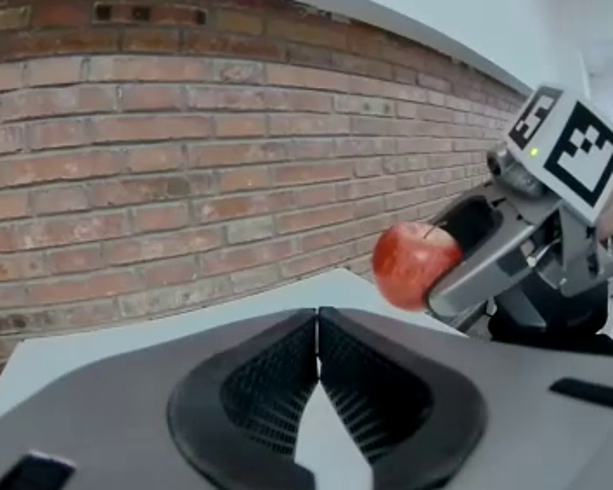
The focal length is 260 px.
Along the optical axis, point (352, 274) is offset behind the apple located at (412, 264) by 21.4 inches.
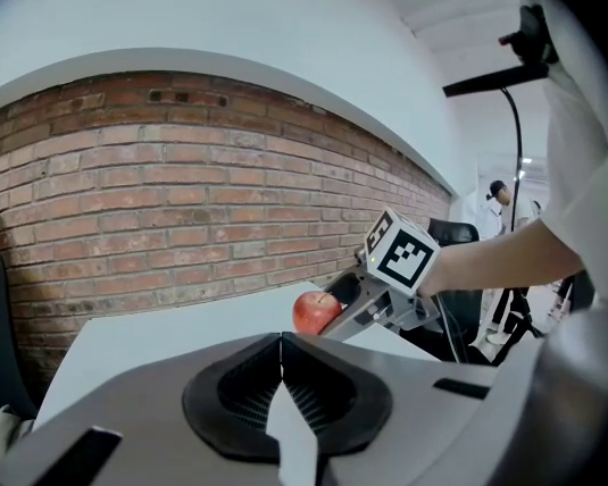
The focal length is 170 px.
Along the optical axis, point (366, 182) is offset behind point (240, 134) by 15.3 inches.
